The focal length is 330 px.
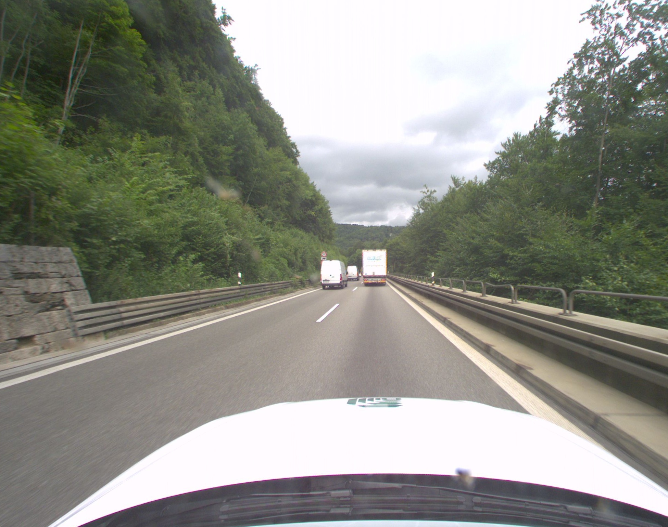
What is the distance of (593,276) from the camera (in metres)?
12.2

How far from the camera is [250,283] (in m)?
21.0

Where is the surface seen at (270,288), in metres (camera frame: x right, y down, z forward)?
(-3.92, 1.62, 21.83)

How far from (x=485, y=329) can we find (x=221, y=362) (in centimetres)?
581

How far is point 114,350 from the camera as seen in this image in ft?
24.1

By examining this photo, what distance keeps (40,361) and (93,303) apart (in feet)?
7.33

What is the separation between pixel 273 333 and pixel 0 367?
474cm

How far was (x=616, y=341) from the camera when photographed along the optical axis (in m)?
3.34

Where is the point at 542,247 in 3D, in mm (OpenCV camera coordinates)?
(9105, -715, 13548)

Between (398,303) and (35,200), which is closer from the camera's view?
(35,200)

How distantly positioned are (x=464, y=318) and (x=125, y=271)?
9.85 meters

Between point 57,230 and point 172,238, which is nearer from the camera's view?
point 57,230

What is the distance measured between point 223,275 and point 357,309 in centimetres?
912

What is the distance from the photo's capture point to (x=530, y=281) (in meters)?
16.5

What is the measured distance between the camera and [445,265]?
41.2 m

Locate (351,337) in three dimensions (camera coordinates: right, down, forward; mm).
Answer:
(473, 1755, 7918)

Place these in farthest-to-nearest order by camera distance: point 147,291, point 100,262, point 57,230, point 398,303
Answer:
point 398,303
point 147,291
point 100,262
point 57,230

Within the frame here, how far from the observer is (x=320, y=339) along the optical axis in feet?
25.7

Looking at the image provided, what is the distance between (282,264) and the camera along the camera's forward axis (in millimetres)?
28507

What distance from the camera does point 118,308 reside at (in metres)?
9.15

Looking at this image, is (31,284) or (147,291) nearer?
(31,284)

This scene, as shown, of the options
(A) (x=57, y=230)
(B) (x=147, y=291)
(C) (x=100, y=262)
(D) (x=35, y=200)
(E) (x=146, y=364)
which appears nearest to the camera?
(E) (x=146, y=364)

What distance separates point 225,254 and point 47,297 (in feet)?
35.3
